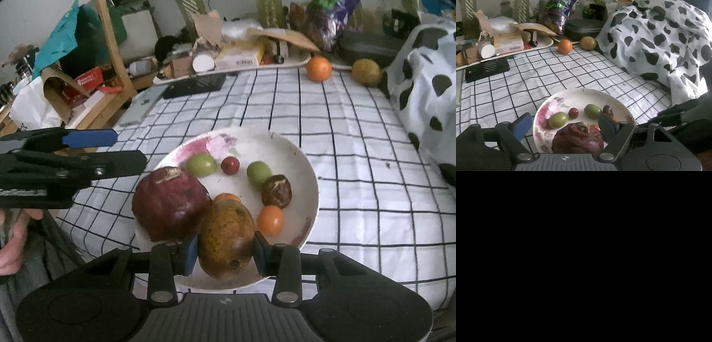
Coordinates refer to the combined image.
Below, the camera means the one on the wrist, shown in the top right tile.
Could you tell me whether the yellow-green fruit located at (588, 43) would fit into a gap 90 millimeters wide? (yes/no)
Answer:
yes
